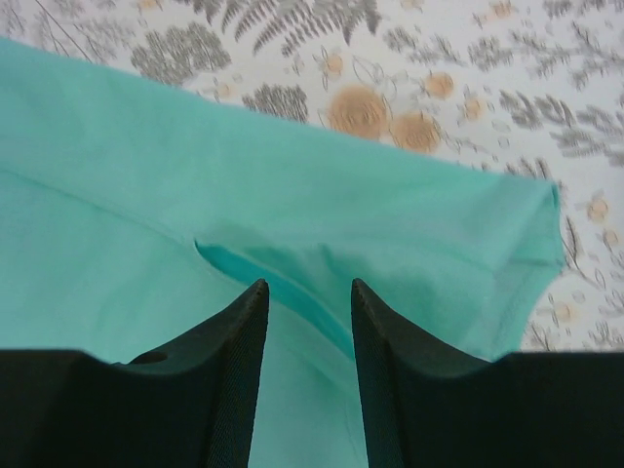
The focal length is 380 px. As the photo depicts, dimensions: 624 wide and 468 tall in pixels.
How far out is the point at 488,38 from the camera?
0.257 metres

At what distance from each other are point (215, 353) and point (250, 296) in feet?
0.147

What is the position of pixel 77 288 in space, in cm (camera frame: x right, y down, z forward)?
(-16.1, 3.4, 26.0)

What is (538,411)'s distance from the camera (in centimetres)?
3.1

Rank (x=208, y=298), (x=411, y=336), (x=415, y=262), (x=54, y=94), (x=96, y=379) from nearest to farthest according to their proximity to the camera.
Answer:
(x=96, y=379) → (x=411, y=336) → (x=415, y=262) → (x=208, y=298) → (x=54, y=94)

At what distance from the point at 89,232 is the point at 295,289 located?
15.3cm

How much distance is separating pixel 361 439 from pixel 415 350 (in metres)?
0.177

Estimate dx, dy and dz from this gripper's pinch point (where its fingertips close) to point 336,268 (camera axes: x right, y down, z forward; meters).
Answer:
(0.017, 0.000, 0.088)

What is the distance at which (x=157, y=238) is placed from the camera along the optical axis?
259 mm

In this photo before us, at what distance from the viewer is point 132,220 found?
263mm

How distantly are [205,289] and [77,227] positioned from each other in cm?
10.4

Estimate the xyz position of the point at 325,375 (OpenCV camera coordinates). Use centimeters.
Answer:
(0.8, 8.5, 23.5)

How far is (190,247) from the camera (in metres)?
0.256

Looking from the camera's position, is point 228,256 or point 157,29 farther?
point 157,29

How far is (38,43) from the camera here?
0.292 metres

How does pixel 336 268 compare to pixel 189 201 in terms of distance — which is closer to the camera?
pixel 336 268

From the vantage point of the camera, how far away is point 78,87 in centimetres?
28.2

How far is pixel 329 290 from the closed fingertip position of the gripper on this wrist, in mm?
87

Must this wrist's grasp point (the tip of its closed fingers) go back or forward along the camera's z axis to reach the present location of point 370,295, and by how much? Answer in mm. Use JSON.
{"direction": "back", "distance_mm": 27}

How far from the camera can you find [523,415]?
0.107ft

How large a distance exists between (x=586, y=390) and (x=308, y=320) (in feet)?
0.687

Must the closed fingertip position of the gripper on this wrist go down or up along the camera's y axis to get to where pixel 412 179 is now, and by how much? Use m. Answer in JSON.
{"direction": "up", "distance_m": 0.057}

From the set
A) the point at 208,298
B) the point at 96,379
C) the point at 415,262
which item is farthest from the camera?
the point at 208,298

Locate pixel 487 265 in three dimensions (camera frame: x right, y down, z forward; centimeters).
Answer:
(10.4, 1.6, 22.8)

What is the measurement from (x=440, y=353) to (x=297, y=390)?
177 mm

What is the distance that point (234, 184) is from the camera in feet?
0.852

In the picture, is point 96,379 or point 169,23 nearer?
point 96,379
